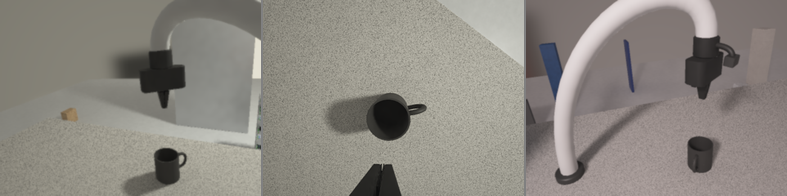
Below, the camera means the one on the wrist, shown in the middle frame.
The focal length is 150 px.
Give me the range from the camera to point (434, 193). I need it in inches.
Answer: 15.2 in.
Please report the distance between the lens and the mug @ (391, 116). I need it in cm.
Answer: 35.6 cm.
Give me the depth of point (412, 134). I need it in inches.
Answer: 14.4 in.
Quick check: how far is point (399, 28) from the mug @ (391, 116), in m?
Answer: 0.199 m.
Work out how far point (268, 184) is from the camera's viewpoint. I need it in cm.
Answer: 39.7 cm.
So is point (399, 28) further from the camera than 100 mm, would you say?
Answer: Yes.
